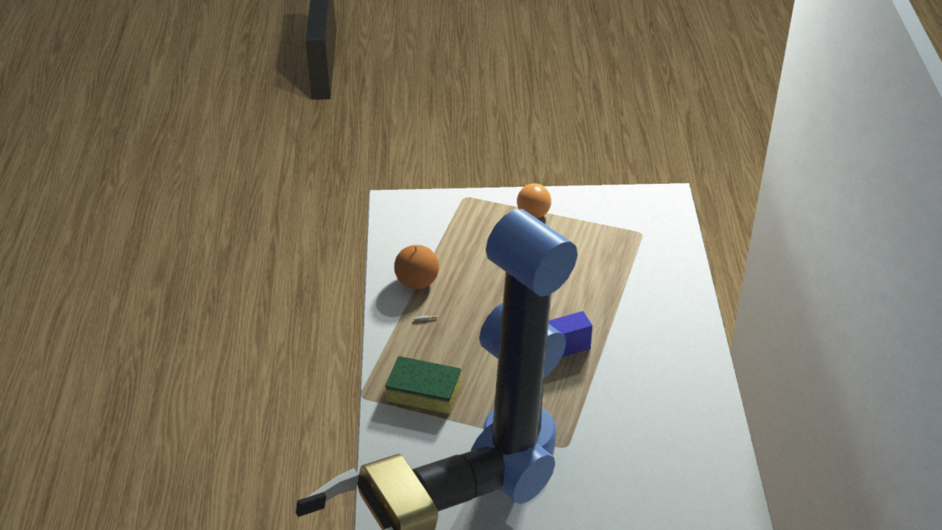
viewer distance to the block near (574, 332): 187 cm
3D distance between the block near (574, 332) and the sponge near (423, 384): 23 cm
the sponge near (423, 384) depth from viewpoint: 181 cm
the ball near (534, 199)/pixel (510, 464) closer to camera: pixel (510, 464)
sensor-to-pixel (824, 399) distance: 187 cm
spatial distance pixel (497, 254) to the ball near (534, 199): 56 cm
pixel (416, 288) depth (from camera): 198 cm
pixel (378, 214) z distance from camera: 214 cm
